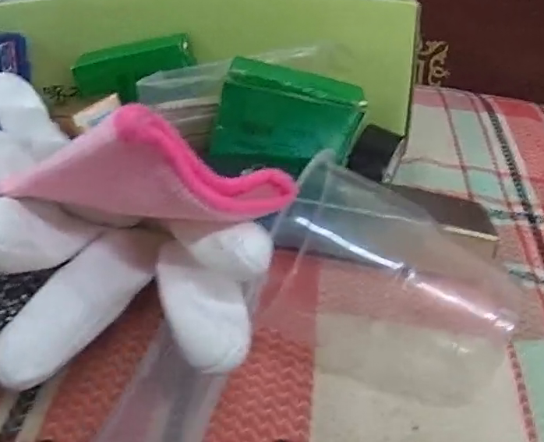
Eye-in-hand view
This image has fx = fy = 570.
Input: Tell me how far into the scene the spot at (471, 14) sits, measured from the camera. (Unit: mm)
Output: I'd estimate 420 mm.
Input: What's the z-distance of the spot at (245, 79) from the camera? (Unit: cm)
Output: The camera is 24.5 cm from the spot at (245, 79).
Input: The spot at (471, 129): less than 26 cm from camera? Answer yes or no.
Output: no
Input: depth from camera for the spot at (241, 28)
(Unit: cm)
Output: The camera is 28.4 cm from the spot at (241, 28).
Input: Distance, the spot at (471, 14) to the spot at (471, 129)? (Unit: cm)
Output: Estimated: 11.7 cm.
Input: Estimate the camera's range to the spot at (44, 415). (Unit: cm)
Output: Close to 16.7 cm.
